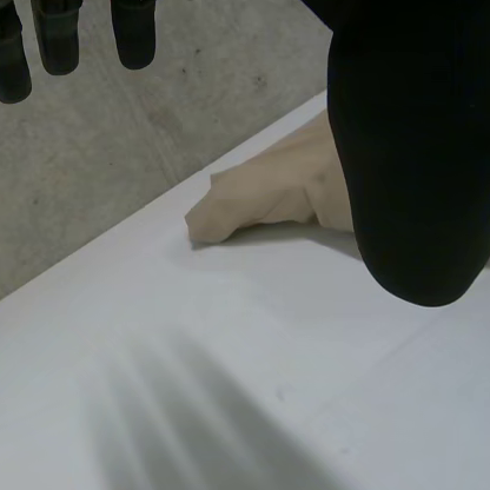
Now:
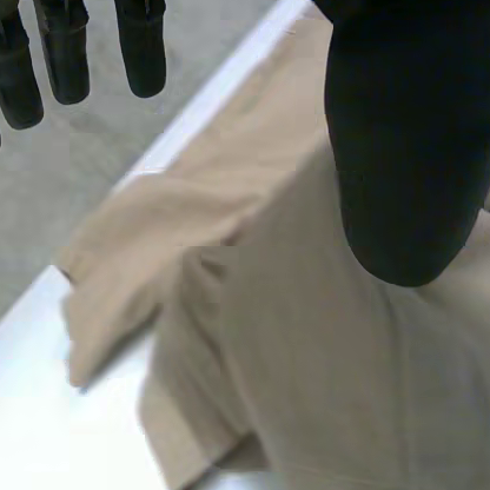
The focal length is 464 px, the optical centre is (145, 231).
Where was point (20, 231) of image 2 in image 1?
[69, 204]
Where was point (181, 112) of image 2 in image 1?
[253, 136]
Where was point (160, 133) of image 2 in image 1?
[227, 151]
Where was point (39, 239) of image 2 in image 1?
[84, 217]
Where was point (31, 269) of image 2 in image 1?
[67, 243]
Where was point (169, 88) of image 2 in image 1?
[247, 110]
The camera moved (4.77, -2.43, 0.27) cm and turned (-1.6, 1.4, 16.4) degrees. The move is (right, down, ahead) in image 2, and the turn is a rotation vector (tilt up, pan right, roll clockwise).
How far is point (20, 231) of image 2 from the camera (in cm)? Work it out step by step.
Same point in image 1: (69, 204)
Lens distortion: small
Without the rotation = (69, 204) rotated by (1.6, -1.4, -16.4) degrees = (51, 215)
Disparity in x = 51 - 20 = 31 px
Pixels from centre = 51 - 145 = -94 px
Depth = (focal length × move right - pixels from centre × move ahead) / disparity = (464 × 4.77 - (-94) × 0.27) / 31 = (2213.28 - (-25.38)) / 31 = 2238.66 / 31 = 72.2 cm
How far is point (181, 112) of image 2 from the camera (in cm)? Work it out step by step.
Same point in image 1: (253, 136)
Lens distortion: small
Without the rotation = (253, 136) rotated by (1.6, -1.4, -16.4) degrees = (209, 98)
Disparity in x = 209 - 181 = 28 px
Pixels from centre = 209 - 145 = 64 px
Depth = (focal length × move right - pixels from centre × move ahead) / disparity = (464 × 4.77 - 64 × 0.27) / 28 = (2213.28 - 17.28) / 28 = 2196 / 28 = 78.4 cm
